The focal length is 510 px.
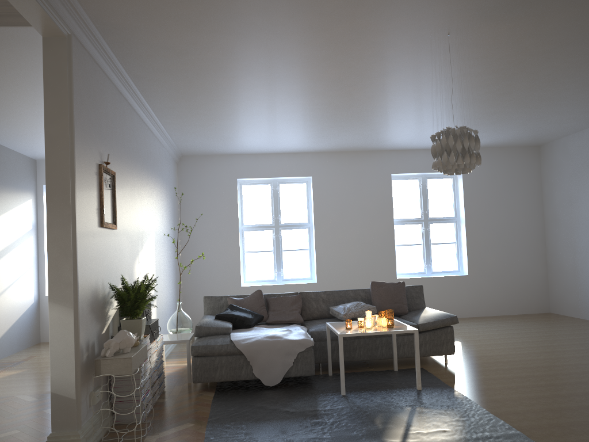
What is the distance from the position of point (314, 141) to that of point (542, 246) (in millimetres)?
4278

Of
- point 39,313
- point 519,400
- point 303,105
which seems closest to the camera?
point 519,400

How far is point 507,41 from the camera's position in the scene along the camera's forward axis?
4034mm

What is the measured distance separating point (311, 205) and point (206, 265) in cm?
196

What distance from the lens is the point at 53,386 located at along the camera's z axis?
310 cm

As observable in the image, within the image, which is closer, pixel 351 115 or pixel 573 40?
pixel 573 40

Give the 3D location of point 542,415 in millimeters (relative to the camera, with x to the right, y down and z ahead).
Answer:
(1712, 1283, 3518)

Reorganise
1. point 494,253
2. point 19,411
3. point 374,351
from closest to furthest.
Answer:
point 19,411 → point 374,351 → point 494,253

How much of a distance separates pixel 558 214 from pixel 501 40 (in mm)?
5030

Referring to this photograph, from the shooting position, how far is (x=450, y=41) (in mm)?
3985

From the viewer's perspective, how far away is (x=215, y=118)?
5.92 metres

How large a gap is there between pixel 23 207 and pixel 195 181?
2484 millimetres

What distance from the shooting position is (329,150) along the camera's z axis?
8135 millimetres

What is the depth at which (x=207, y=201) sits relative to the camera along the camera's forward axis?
807cm

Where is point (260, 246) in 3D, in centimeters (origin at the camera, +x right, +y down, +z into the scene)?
(-55, 28, 836)

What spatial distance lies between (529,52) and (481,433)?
308 centimetres

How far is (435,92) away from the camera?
17.4 feet

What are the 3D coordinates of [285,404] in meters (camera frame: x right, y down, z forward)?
(-0.07, 1.38, 4.02)

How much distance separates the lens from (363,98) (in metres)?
5.41

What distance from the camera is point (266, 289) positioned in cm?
808

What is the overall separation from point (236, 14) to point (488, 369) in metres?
3.85

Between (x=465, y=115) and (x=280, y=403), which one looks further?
(x=465, y=115)

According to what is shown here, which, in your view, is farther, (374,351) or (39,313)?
(39,313)
